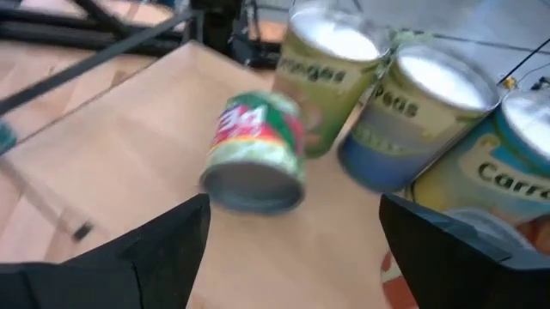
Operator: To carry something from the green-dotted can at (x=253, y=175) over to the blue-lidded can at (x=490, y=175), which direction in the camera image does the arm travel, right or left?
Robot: right
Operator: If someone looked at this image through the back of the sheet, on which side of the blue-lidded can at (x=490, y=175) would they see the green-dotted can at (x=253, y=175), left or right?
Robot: right
